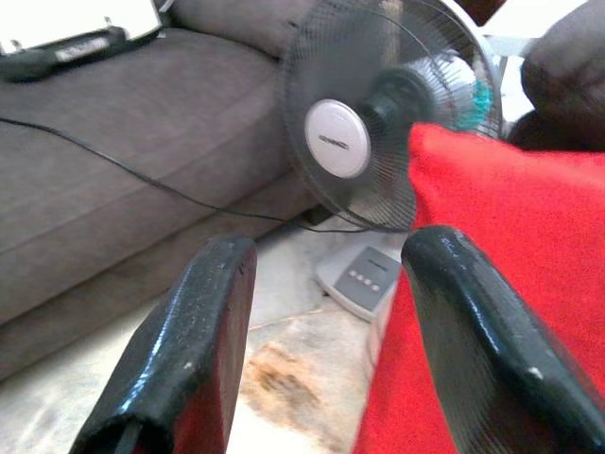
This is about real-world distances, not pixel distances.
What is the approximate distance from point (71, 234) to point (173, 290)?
0.549 meters

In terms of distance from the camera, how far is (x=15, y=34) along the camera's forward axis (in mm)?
657

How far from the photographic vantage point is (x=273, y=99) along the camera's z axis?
62.8 cm

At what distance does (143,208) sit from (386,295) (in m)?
0.449

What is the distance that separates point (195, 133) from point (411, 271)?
1.773ft

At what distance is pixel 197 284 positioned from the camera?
0.070 meters

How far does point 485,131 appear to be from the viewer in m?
0.402

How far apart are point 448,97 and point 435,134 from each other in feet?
0.358

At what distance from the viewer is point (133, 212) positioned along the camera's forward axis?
568mm

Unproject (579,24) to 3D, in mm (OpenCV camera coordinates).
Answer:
(215, -157, 299)

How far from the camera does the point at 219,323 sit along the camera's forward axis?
63 millimetres

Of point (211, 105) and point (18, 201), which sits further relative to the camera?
point (211, 105)

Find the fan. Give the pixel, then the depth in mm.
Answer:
[378,124], 457 mm

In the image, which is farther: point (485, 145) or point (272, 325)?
point (272, 325)

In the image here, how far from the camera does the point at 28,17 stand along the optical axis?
663 millimetres

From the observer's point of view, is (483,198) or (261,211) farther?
(261,211)

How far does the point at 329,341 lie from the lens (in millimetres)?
715

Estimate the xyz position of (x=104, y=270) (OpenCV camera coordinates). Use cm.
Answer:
(-32.1, 7.3, 61.8)
